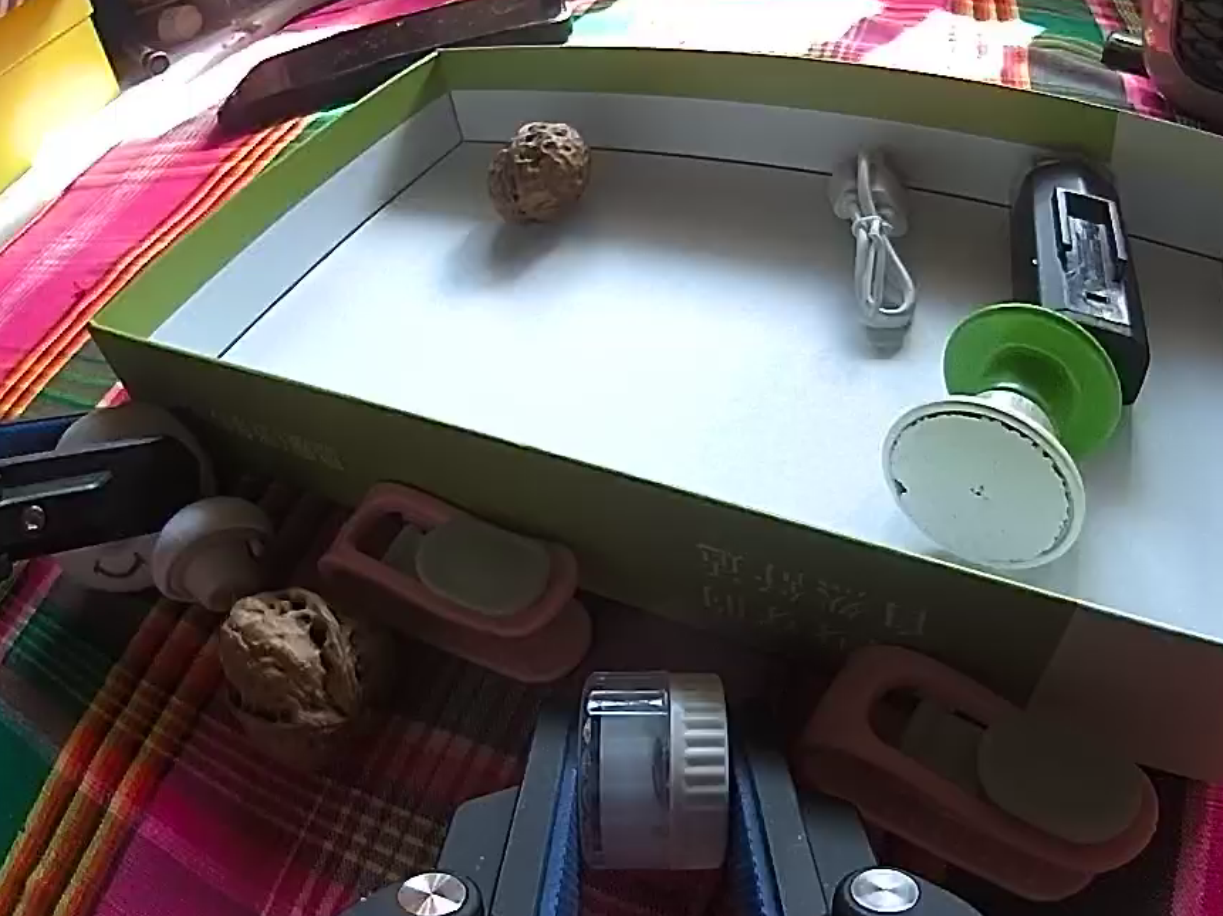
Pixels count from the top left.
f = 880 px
(1) Is it true or false that the green-and-white spool located at (x=1007, y=435) lies on the side of the small white cylinder located at (x=654, y=769) opposite the left?
Solution: True
(2) Which side of the green-and-white spool located at (x=1007, y=435) would I tap, left or right as seen in the image, to move it closer to the small white cylinder located at (x=654, y=769)?
Solution: Right
